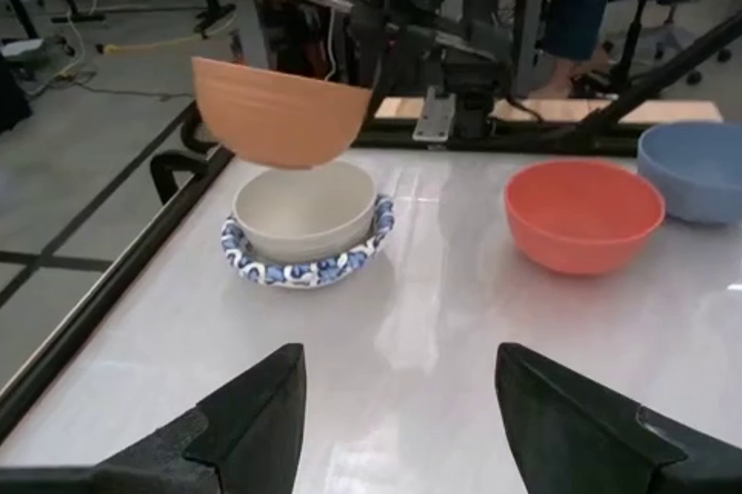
Please work out how wide the orange bowl near (584, 206) is. Use inches. Answer: 6.2 inches
Checking: how far is the orange bowl near (584, 206) from my camera right now (inches)? Answer: 23.7 inches
Depth of the cream bowl near (304, 208) from the viewer (inches)? Answer: 25.0 inches
Say how far the blue-patterned bowl near (313, 274) is from the cream bowl near (304, 208). Use inches. Answer: 5.5 inches
Compute the depth of the blue-patterned bowl near (313, 274) in camera coordinates. Use inches. Answer: 20.8 inches
